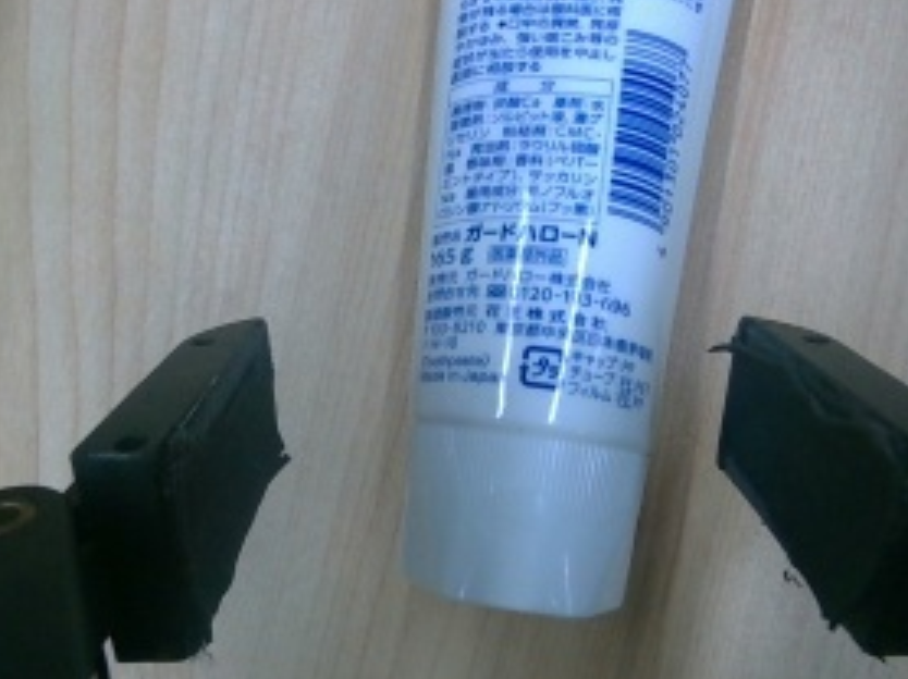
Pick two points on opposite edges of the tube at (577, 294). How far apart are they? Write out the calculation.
Real size ≈ 3.9 cm
Edges: (422, 283), (673, 302)
Apparent size = √((673 - 422)² + (302 - 283)²) = 252 px
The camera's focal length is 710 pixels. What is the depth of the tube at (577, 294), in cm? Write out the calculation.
Depth = focal length · real size / apparent size = 710 · 3.9 / 252 = 11.0 cm
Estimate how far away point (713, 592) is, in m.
0.135
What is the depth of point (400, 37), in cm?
14.1
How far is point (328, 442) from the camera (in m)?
0.144
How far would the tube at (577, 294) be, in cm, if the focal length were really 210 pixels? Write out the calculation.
Depth = focal length · real size / apparent size = 210 · 3.9 / 252 = 3.2 cm
